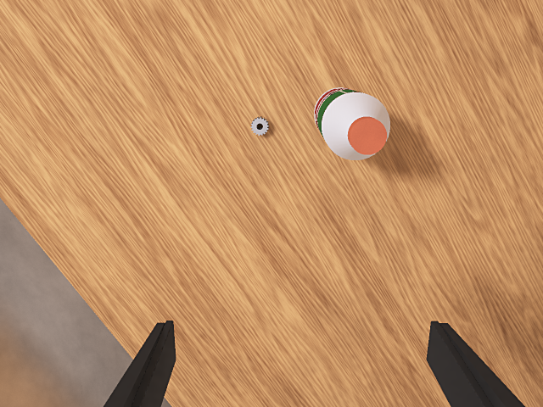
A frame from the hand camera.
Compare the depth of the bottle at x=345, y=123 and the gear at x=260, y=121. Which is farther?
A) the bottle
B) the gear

B

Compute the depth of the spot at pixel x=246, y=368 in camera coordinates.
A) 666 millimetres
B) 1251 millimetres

A

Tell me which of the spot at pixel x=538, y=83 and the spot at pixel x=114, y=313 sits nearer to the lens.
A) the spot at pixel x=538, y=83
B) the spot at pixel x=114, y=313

A

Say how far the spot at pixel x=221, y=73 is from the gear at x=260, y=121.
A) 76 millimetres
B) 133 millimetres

A

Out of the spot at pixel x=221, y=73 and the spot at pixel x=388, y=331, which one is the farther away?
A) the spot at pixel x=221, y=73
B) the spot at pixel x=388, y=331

B

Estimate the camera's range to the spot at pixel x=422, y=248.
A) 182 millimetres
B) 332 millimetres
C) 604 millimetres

C

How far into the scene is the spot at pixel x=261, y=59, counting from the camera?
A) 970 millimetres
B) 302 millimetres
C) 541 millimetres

C

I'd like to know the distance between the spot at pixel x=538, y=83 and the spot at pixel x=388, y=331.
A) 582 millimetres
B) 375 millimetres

B

